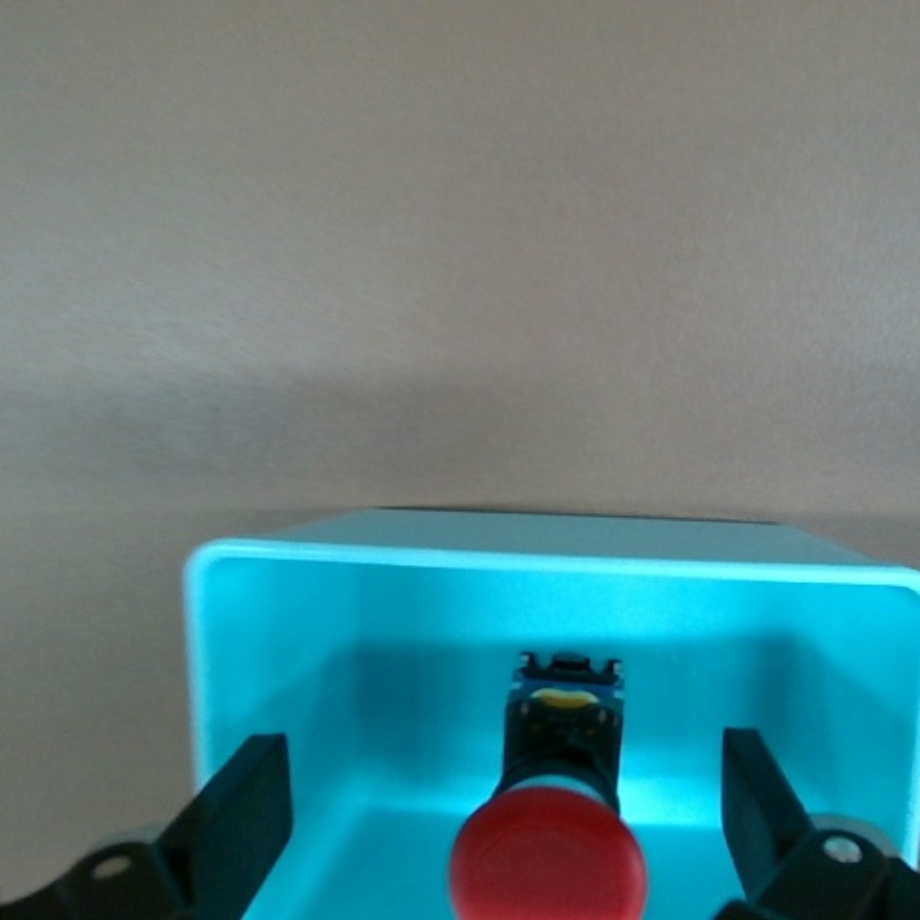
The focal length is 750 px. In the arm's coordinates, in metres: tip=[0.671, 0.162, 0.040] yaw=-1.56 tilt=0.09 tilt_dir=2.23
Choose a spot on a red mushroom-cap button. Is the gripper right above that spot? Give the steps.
Red mushroom-cap button: at (547, 865)
Spot straight below the gripper: (509, 749)
Gap right in the picture ≈ 0.011 m
Gap up in the picture ≈ -0.006 m
Picture right, in the arm's axes = (cos(yaw), sin(yaw)) = (cos(-1.56), sin(-1.56)) = (0.011, -1.000)
Picture up, in the arm's axes = (-sin(yaw), cos(yaw)) = (1.000, 0.011)
Move = gap right × picture right + gap up × picture up = 0.011 × (0.011, -1.000) + (-0.006) × (1.000, 0.011) = (-0.006, -0.011) m
Target = tip + move = (0.671, 0.162) + (-0.006, -0.011) = (0.665, 0.151) m
Distance to move = √((-0.006)² + (-0.011)²) = 0.013 m
Lined up (within 0.02 m)? 0.013 < 0.02, so yes
